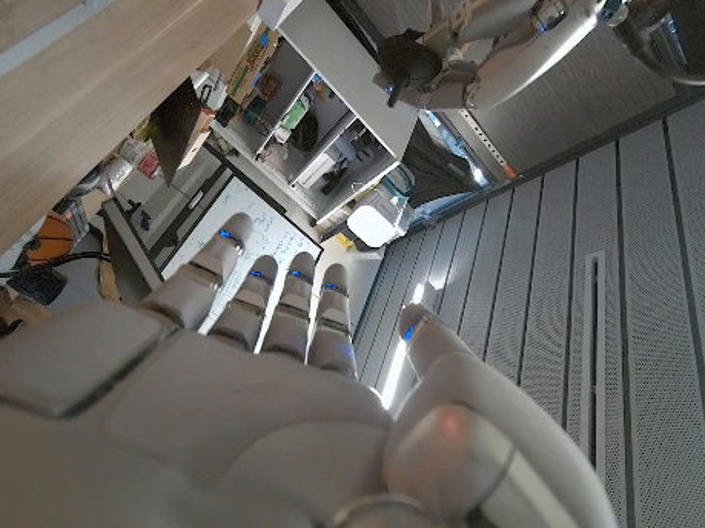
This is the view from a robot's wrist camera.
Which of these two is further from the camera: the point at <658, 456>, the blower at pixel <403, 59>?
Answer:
point at <658, 456>
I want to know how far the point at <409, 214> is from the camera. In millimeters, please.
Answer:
2805
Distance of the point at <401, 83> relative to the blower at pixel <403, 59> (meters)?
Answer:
0.019
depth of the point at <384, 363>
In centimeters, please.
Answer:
241.6
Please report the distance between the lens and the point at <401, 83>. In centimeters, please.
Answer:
34.3
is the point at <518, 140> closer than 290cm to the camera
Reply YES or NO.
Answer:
YES
